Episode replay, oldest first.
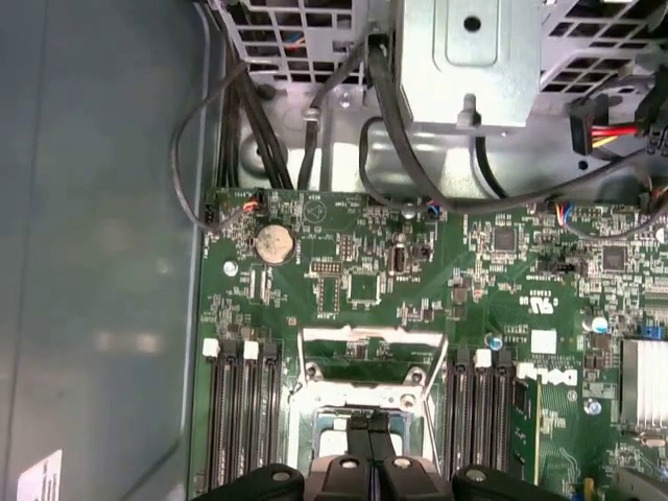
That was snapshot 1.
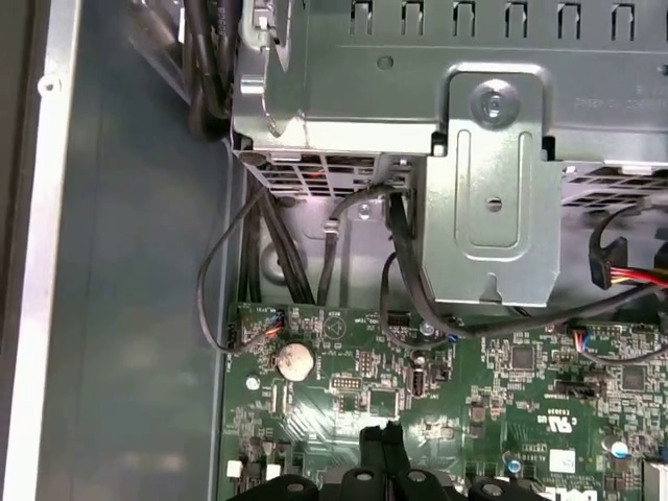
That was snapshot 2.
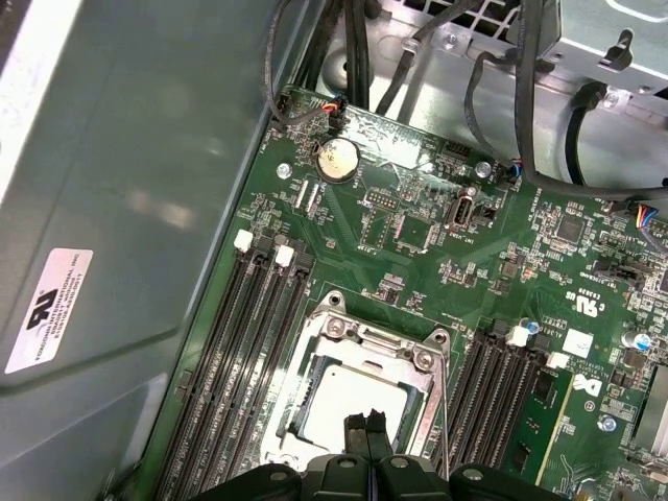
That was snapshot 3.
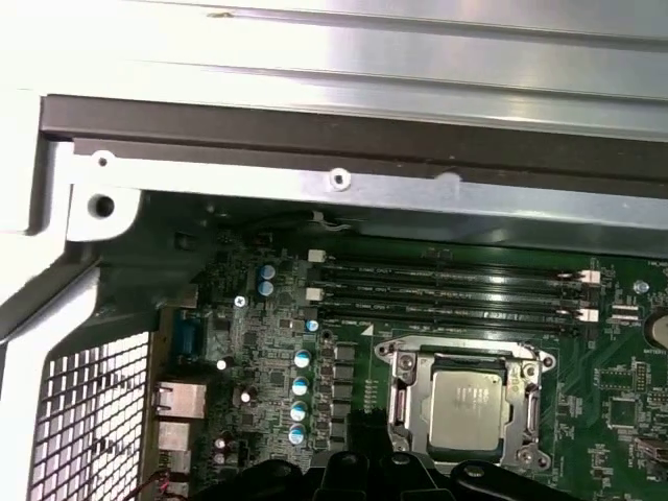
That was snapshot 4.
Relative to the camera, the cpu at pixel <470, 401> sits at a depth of 224 mm.
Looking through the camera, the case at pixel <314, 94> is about 264 mm away.
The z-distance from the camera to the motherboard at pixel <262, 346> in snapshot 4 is 233 mm.
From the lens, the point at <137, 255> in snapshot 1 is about 163 mm away.
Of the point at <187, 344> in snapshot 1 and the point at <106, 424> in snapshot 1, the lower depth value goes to the point at <106, 424> in snapshot 1.
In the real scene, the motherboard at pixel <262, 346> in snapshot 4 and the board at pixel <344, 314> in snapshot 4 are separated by 50 mm, point to point.
